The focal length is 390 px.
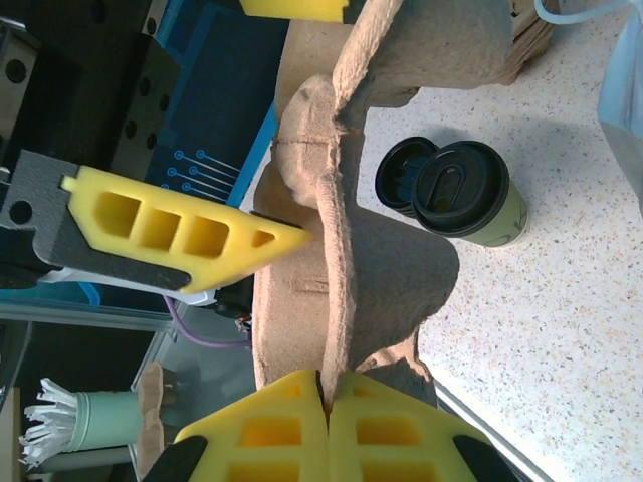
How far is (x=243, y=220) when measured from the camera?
0.11 metres

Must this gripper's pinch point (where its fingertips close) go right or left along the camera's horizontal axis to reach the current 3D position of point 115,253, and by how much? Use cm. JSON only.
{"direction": "left", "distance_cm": 5.4}

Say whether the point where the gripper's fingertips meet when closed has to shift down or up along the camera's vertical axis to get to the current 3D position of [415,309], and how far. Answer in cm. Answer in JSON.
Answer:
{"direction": "up", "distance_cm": 1.8}

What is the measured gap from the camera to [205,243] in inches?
4.31

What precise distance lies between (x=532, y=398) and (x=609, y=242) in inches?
6.25

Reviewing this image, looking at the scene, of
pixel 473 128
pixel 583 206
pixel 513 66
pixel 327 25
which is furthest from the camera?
pixel 473 128

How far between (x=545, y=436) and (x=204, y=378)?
60.2cm

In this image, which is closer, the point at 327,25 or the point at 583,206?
the point at 327,25

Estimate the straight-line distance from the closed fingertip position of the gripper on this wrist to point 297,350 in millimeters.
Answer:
22

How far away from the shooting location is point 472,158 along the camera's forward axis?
1.094ft

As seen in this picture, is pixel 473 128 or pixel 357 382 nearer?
pixel 357 382

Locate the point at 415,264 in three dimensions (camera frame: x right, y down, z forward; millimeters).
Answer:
(23, 5, 99)

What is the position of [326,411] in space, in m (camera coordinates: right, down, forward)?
(0.001, 0.030, 0.072)

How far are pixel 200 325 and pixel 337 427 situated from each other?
2.659ft

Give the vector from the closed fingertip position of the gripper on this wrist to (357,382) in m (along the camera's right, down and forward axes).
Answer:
(0.006, -0.006, -0.011)

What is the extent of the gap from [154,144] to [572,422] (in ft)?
1.28

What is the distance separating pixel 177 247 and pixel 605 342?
0.38 meters

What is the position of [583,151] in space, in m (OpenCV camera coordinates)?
(0.257, -0.093, 0.385)

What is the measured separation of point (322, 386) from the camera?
0.264 feet

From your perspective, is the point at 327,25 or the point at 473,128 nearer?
the point at 327,25

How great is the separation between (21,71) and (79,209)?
0.149 feet

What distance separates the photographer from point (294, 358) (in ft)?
0.37

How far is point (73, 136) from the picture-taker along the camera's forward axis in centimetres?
12.0

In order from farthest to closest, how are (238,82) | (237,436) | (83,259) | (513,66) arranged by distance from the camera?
(238,82)
(513,66)
(83,259)
(237,436)

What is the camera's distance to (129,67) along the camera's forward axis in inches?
5.30

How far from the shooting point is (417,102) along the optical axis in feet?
1.79

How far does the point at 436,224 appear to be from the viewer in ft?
1.14
